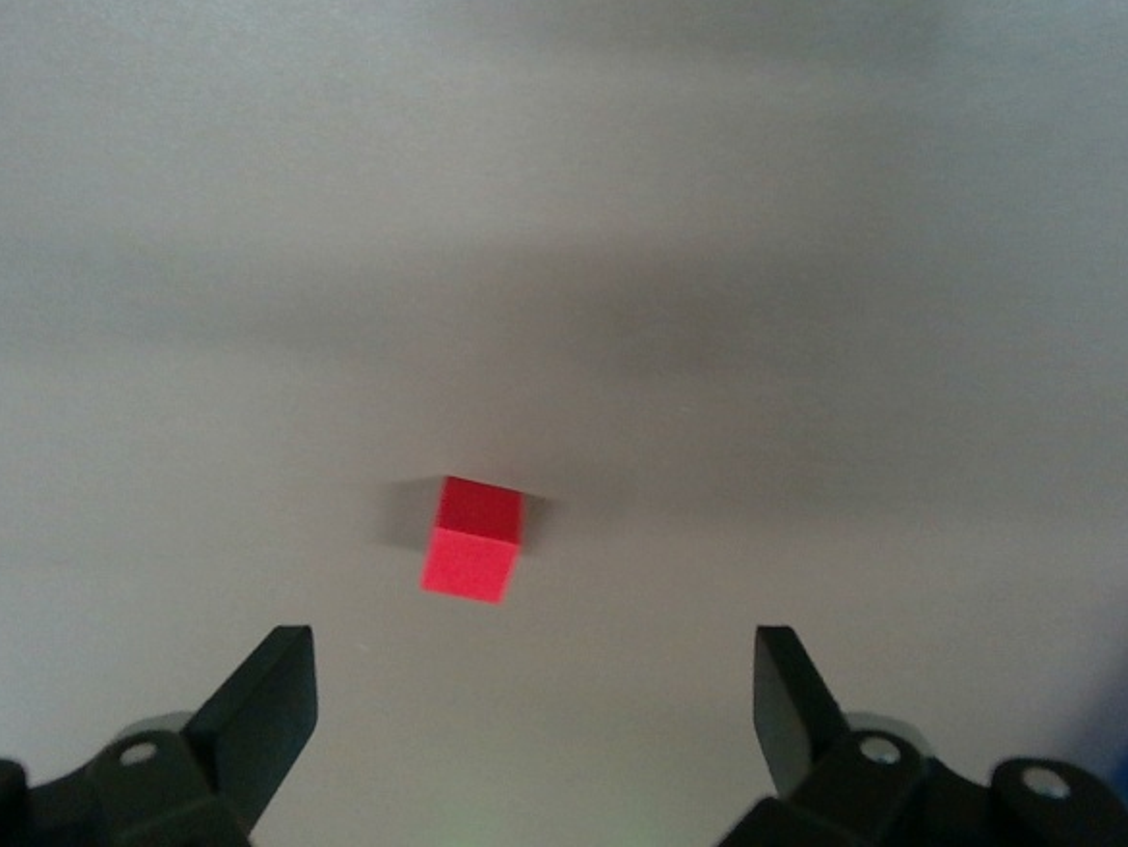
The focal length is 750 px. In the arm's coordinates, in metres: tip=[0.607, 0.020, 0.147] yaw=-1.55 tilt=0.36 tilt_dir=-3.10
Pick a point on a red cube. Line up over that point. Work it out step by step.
Red cube: pixel (475, 537)
Spot straight below the gripper: (550, 403)
Offset right in the image ≈ -0.030 m
Offset up in the image ≈ -0.048 m
Image right, in the arm's axes = (cos(yaw), sin(yaw)) = (cos(-1.55), sin(-1.55)) = (0.021, -1.000)
Image up, in the arm's axes = (-sin(yaw), cos(yaw)) = (1.000, 0.021)
Move = offset right * image right + offset up * image up = -0.030 * (0.021, -1.000) + (-0.048) * (1.000, 0.021) = (-0.049, 0.029) m
New position = tip + move = (0.607, 0.020) + (-0.049, 0.029) = (0.558, 0.049) m
Distance to move = sqrt((-0.049)^2 + 0.029^2) = 0.057 m
Lined up already (within 0.02 m)? 0.057 >= 0.02, so no
